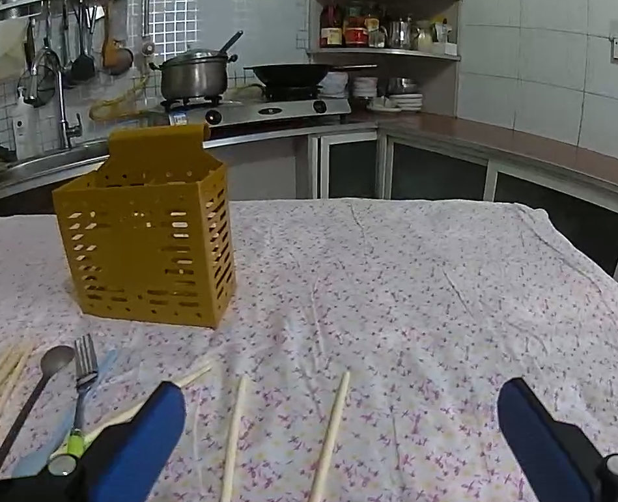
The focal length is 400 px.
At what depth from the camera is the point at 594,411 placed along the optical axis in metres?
0.224

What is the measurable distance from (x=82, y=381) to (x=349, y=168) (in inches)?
54.30

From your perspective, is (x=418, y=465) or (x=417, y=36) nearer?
(x=418, y=465)

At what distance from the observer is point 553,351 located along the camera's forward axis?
289 millimetres

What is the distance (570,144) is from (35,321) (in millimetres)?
1765

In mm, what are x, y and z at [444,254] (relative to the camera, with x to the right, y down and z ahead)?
(159, 4, 454)

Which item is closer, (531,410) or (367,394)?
(531,410)

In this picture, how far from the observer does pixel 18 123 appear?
46.91 inches

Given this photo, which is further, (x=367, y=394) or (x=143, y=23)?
(x=143, y=23)

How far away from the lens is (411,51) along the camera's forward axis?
1632 mm

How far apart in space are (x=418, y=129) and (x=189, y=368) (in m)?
1.327

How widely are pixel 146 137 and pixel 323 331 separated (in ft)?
0.817

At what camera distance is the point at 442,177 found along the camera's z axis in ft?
4.532

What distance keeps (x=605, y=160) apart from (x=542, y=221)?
0.941m

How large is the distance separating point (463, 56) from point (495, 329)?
180.7 centimetres

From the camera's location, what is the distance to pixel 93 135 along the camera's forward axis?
140.2 cm

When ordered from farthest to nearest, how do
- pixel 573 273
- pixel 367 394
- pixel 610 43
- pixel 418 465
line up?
1. pixel 610 43
2. pixel 573 273
3. pixel 367 394
4. pixel 418 465

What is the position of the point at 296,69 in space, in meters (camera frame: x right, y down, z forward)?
(-0.056, -0.700, 1.438)

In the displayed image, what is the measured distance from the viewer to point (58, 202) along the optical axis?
0.311 metres

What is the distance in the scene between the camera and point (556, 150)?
117.3 cm

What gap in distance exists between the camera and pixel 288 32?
176.5 centimetres

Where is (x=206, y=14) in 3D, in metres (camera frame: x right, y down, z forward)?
(-0.470, -1.043, 1.514)

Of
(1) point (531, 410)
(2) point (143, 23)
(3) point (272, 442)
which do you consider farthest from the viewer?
(2) point (143, 23)
